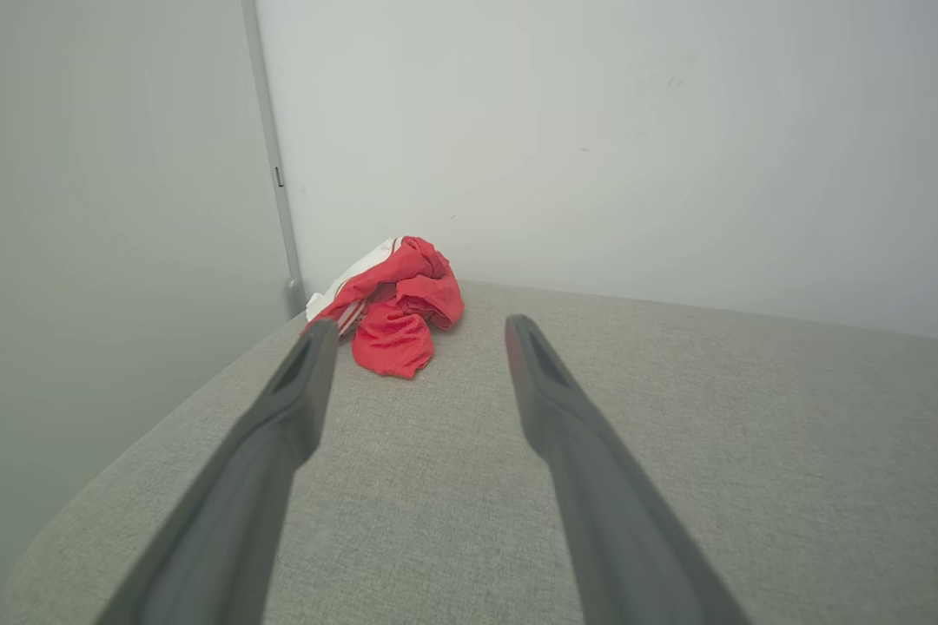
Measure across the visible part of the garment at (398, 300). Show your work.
Real size ≈ 13.6 cm
Edges: (352, 347), (443, 256)
Size in pixels = sqrt((443 - 352)^2 + (347 - 256)^2) = 129 px
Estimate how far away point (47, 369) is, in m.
0.476
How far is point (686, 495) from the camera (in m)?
0.254
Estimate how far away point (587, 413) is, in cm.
7.3
